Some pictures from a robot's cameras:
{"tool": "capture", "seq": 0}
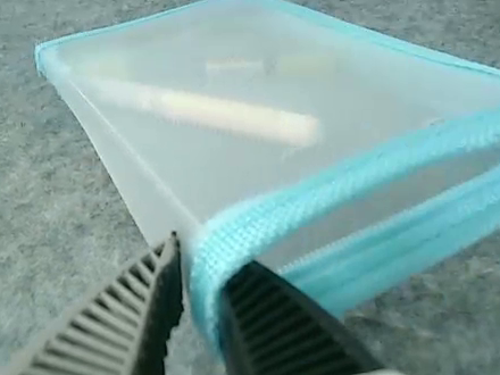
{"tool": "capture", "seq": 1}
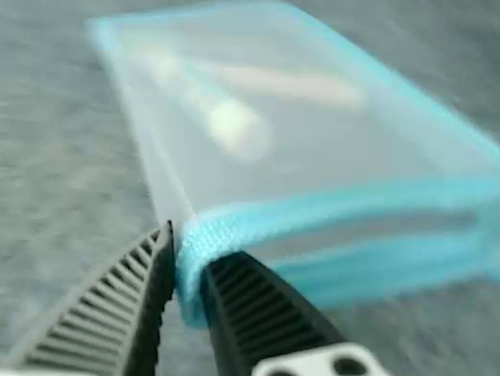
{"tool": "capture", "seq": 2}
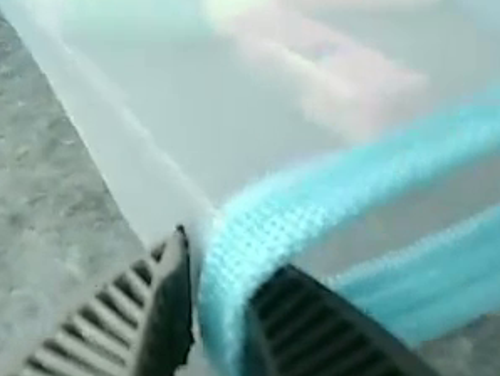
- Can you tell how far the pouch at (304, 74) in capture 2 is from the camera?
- 7.4 inches
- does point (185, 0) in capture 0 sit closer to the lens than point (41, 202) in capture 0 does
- no
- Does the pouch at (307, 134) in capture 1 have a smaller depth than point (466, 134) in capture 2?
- no
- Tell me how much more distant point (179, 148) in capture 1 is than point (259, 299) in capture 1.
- 3.6 inches
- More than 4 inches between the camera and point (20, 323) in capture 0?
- yes
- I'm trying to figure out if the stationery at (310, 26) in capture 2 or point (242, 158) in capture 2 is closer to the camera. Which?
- point (242, 158) in capture 2
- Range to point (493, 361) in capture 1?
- 6.8 inches
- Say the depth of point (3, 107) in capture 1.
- 10.0 inches
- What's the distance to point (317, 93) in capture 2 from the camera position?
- 7.2 inches
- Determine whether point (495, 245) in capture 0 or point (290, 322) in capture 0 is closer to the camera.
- point (290, 322) in capture 0
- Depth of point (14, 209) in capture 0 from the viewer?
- 8.6 inches
